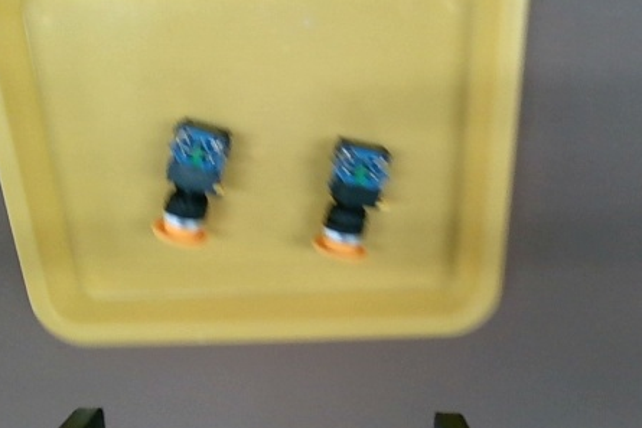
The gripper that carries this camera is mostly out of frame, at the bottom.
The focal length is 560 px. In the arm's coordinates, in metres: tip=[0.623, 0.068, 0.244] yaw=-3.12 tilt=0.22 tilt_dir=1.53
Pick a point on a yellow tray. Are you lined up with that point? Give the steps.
Yellow tray: at (300, 39)
Spot straight below the gripper: (297, 191)
Error right in the image ≈ 0.004 m
Error up in the image ≈ 0.102 m
Image right, in the arm's axes = (cos(yaw), sin(yaw)) = (cos(-3.12), sin(-3.12)) = (-1.000, -0.022)
Image up, in the arm's axes = (-sin(yaw), cos(yaw)) = (0.022, -1.000)
Move = error right × image right + error up × image up = 0.004 × (-1.000, -0.022) + 0.102 × (0.022, -1.000) = (-0.002, -0.102) m
Goal = tip + move = (0.623, 0.068) + (-0.002, -0.102) = (0.621, -0.034) m
Distance to move = √((-0.002)² + (-0.102)²) = 0.102 m
Lined up (within 0.02 m)? 0.102 ≥ 0.02, so no
